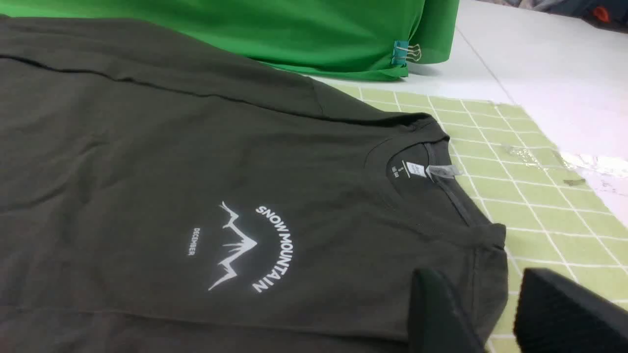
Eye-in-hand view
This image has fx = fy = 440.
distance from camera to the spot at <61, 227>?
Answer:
31.6 centimeters
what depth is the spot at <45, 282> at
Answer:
27.5 centimeters
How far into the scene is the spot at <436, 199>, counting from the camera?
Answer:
41.8 centimeters
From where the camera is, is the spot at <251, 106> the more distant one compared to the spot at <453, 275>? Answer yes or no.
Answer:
yes
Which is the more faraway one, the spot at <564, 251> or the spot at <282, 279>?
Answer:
the spot at <564, 251>
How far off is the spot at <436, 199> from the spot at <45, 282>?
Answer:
31.6 centimeters
